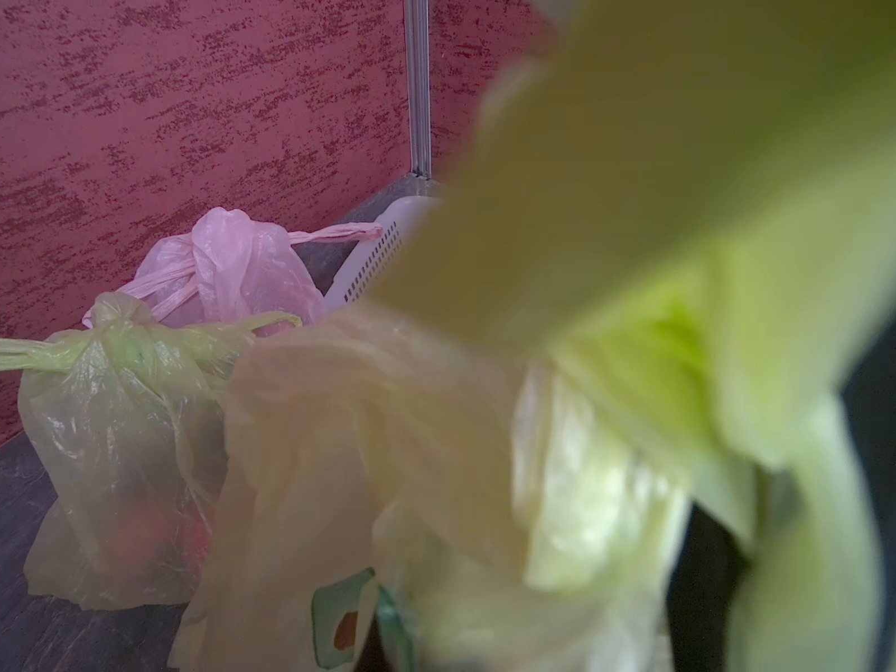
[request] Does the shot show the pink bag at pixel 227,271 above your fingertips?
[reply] Yes.
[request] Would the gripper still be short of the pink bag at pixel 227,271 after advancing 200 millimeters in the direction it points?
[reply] Yes.
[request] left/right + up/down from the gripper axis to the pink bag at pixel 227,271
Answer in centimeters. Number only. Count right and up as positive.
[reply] [-18.6, -2.8]
